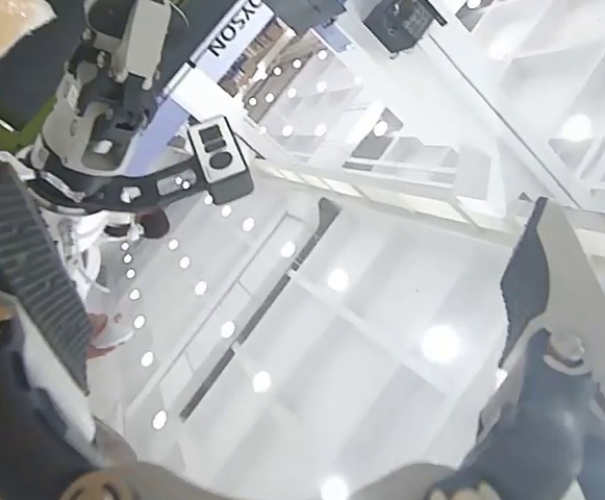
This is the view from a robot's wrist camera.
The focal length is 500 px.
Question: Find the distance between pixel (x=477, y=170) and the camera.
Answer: 6087 mm

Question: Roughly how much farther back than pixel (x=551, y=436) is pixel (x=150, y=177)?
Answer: 320 mm

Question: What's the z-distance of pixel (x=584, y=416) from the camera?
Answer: 77 mm

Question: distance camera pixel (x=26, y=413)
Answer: 73 mm

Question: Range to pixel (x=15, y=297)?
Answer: 86 mm

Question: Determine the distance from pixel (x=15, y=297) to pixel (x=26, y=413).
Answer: 23 mm

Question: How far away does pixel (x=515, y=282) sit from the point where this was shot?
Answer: 110 mm

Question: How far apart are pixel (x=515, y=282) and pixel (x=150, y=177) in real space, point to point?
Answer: 336 mm

